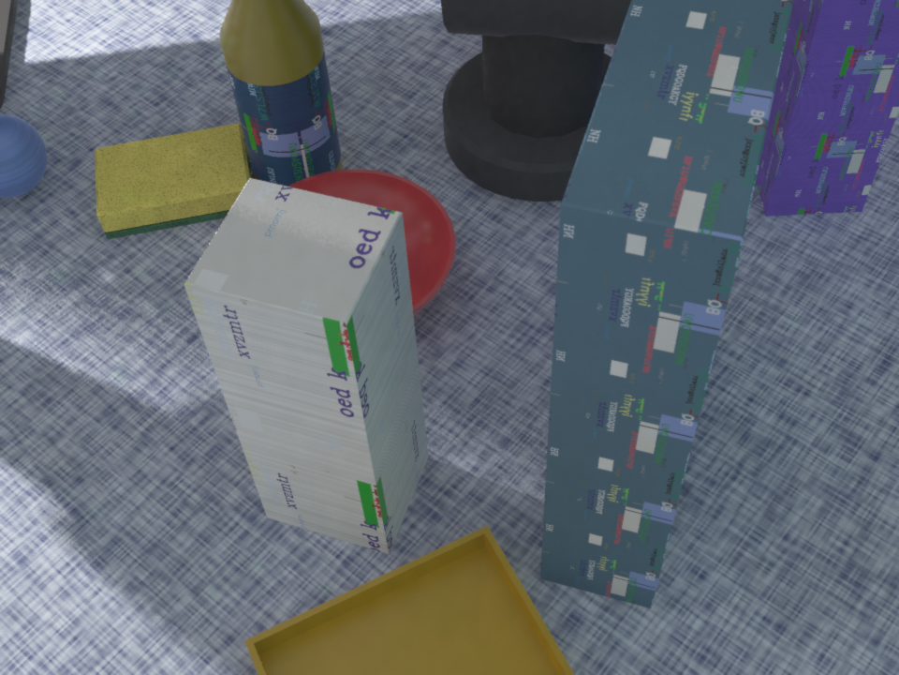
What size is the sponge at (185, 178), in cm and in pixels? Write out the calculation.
Real span ≈ 10.4 cm
Endpoints: (96, 194), (250, 167)
Apparent span = √((250 - 96)² + (194 - 167)²) = 156 px
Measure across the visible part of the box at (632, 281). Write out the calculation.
Real span ≈ 5.9 cm
Endpoints: (557, 263), (725, 305)
Apparent span = √((725 - 557)² + (305 - 263)²) = 173 px
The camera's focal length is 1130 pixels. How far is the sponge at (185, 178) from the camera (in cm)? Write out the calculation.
Distance = focal length · real span / apparent span = 1130 · 10.4 / 156 = 75.3 cm
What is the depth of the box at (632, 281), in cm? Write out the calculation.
Distance = focal length · real span / apparent span = 1130 · 5.9 / 173 = 38.5 cm
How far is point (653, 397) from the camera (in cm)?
44.0
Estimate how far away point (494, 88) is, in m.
0.742
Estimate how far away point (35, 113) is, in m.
0.842
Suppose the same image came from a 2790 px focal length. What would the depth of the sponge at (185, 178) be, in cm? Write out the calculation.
Distance = focal length · real span / apparent span = 2790 · 10.4 / 156 = 186.0 cm
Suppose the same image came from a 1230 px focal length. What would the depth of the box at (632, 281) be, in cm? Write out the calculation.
Distance = focal length · real span / apparent span = 1230 · 5.9 / 173 = 41.9 cm
